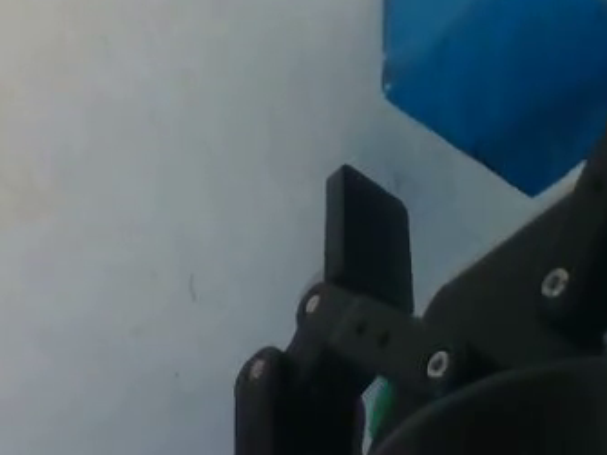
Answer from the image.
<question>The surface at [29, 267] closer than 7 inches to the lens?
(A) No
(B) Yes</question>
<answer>(A) No</answer>
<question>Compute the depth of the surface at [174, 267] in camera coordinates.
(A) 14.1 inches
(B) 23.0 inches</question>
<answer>(A) 14.1 inches</answer>
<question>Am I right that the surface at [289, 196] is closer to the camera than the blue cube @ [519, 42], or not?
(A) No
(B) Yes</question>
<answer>(A) No</answer>
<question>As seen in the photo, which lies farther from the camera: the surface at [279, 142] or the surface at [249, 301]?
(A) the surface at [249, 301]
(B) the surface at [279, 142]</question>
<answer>(A) the surface at [249, 301]</answer>
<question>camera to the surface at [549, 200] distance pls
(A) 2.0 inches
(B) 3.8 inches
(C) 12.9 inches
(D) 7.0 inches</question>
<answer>(C) 12.9 inches</answer>
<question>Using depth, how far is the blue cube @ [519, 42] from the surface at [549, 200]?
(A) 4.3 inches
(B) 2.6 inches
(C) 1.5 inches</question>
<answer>(A) 4.3 inches</answer>
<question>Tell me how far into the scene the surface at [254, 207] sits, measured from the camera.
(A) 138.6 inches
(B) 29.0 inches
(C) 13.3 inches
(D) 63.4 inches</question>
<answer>(C) 13.3 inches</answer>
